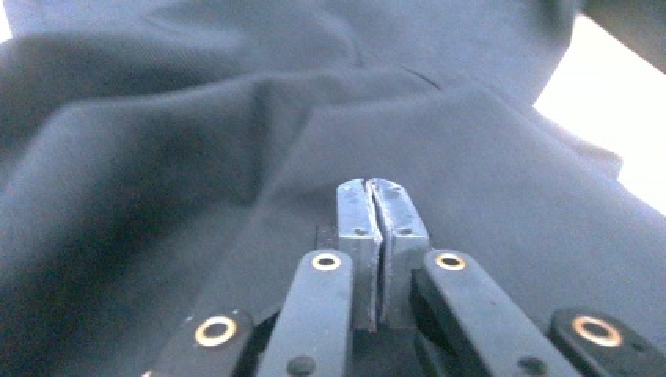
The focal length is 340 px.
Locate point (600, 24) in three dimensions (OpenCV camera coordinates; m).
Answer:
(0.143, -0.088, 0.181)

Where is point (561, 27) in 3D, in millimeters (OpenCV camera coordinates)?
(121, -85, 179)

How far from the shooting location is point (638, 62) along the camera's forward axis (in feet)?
0.563

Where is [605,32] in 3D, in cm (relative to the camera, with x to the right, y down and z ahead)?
(14.4, -8.3, 17.9)

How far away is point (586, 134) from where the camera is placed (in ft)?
0.502

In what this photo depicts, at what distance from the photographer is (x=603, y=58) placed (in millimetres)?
172

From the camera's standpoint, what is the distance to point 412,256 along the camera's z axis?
0.079 metres

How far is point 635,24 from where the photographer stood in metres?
0.182

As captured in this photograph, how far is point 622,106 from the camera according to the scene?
0.524ft

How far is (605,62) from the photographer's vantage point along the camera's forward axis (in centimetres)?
17.1

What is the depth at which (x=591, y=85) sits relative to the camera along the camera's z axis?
165 mm

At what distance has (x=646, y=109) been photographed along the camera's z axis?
0.160m
